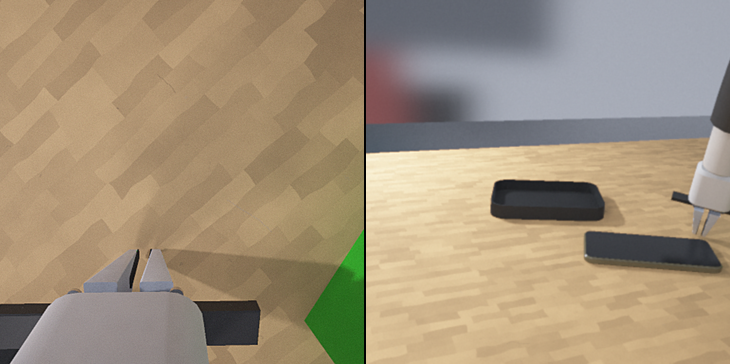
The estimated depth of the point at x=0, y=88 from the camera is 150 mm.
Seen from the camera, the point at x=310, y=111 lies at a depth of 135 mm.
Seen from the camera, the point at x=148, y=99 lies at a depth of 142 mm.
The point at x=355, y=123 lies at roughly 133 mm from the camera.
